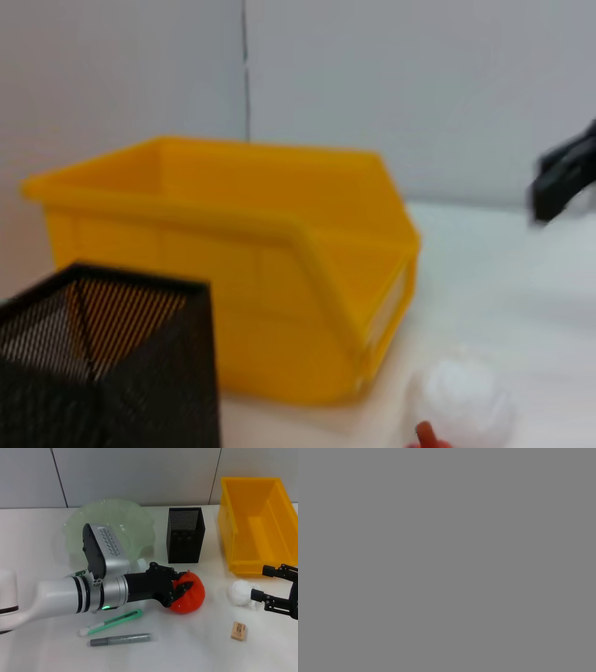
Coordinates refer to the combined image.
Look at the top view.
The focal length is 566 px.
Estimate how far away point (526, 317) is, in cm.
42.5
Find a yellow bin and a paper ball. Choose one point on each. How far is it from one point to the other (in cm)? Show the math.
Yellow bin: pixel (280, 281), depth ≈ 29.9 cm
Paper ball: pixel (461, 402), depth ≈ 28.7 cm
Offset in the image plane ≈ 10.8 cm
Depth offset = 29.9 - 28.7 = 1.2 cm
Straight-line distance = √(offset in the image plane² + depth offset²) = √(10.8² + 1.2²) = 10.9 cm
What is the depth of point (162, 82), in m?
0.564
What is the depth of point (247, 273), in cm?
30.6
